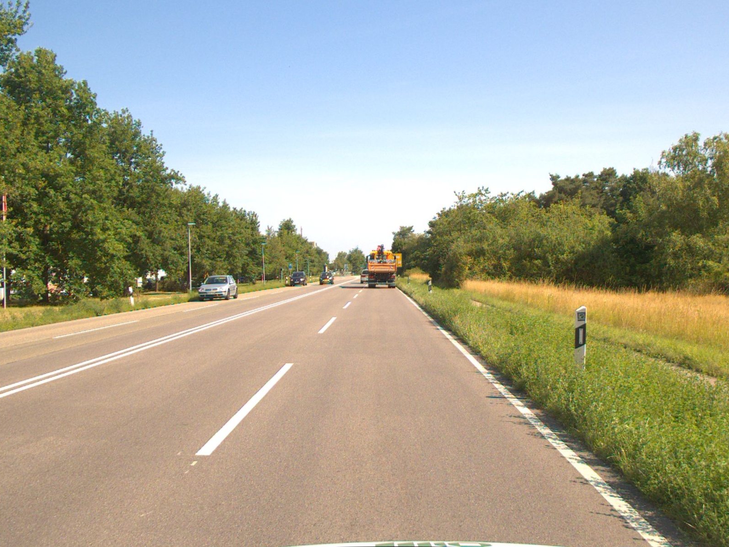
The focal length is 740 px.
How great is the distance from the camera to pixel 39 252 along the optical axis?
139 ft

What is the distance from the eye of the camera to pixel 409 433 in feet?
22.9

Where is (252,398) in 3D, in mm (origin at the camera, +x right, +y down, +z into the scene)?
(-1359, 1446, 9017)

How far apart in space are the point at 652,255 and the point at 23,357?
42.1 m

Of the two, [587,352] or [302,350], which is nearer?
[587,352]

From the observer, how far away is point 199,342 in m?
15.7

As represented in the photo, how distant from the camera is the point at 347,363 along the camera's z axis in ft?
40.4

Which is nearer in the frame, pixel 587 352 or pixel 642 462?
pixel 642 462

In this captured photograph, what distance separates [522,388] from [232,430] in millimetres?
4105

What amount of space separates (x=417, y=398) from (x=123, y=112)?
5727 centimetres

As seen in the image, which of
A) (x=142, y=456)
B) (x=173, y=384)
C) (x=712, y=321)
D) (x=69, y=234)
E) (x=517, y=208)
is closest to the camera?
(x=142, y=456)

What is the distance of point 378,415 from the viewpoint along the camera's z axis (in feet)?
26.4

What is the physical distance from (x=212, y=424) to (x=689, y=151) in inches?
2033

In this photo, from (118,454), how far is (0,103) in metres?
33.9

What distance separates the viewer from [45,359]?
13.5 meters

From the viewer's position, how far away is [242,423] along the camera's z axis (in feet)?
24.7

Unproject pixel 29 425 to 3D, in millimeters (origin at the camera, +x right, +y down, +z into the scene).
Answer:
(-3302, 1427, 7405)

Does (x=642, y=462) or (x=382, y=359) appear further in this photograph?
(x=382, y=359)

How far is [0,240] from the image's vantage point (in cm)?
2972

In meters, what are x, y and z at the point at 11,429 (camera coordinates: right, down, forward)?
(-3.37, 1.42, 7.18)

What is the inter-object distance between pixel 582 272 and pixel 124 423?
159ft

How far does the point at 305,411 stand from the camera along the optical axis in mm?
8144

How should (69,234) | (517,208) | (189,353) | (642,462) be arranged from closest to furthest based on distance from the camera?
(642,462) < (189,353) < (69,234) < (517,208)
